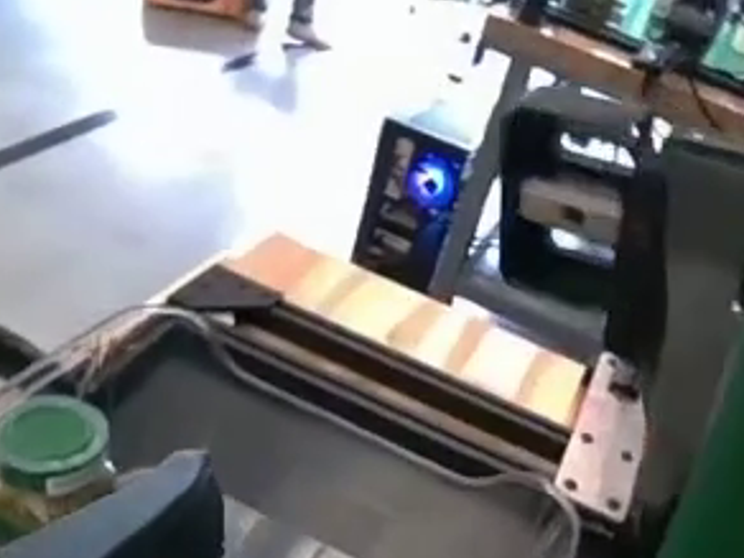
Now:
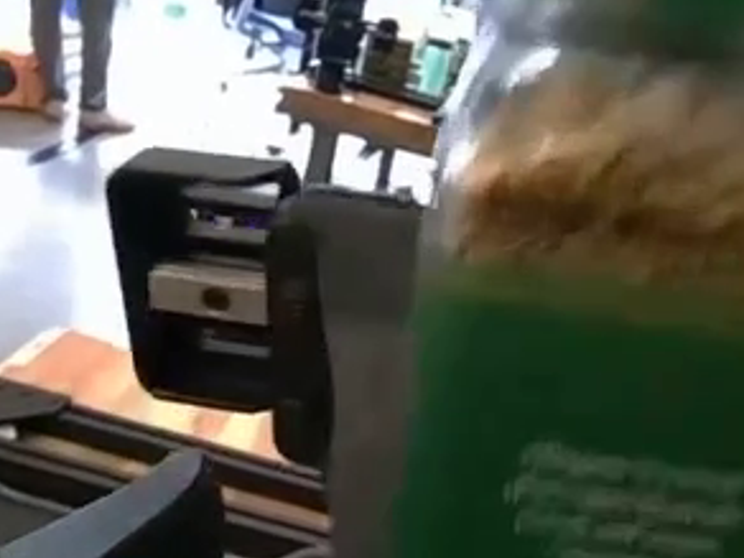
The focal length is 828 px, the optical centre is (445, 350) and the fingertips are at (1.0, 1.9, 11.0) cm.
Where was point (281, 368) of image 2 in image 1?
[620, 279]
